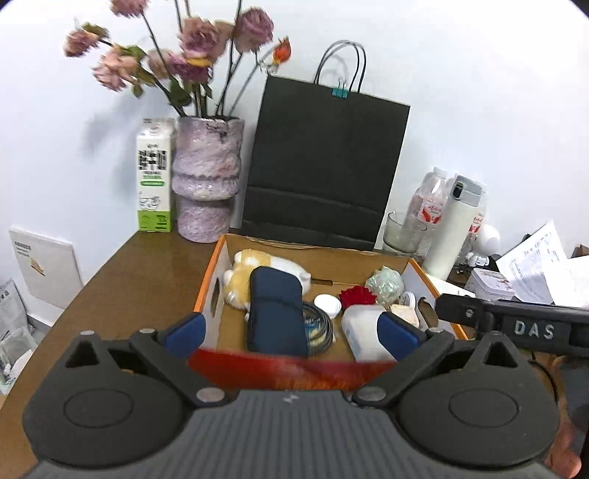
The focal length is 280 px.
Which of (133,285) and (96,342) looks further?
(133,285)

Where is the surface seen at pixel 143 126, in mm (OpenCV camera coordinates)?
(-289, -233, 439)

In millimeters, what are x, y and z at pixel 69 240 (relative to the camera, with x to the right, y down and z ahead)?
(-705, -19, 661)

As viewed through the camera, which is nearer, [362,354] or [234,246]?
[362,354]

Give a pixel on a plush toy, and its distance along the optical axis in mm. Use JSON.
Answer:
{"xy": [258, 264], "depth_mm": 390}

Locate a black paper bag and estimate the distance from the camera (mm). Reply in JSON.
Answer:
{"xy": [324, 166], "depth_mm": 456}

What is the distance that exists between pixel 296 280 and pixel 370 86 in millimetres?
414

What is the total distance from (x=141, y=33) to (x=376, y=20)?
0.507 metres

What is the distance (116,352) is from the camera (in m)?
0.078

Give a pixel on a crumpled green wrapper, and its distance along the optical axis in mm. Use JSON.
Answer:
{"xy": [385, 282], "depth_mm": 421}

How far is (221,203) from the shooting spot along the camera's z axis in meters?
0.505

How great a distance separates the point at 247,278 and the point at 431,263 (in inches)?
14.63

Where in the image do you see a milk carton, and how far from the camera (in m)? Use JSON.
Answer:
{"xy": [155, 177], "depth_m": 0.473}

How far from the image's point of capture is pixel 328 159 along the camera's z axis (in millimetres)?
451

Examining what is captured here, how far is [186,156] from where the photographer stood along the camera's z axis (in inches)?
17.00

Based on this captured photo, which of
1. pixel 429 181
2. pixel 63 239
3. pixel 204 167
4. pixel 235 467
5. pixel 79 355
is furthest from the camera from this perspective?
pixel 63 239

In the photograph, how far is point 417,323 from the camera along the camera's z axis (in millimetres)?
361

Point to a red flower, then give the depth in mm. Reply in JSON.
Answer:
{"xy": [357, 295], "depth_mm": 404}

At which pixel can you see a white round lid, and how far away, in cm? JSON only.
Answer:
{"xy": [328, 304], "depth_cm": 39.5}

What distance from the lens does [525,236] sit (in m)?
0.605

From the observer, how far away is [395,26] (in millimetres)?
402

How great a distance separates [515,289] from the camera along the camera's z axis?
553mm

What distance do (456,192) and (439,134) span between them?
6.61 inches
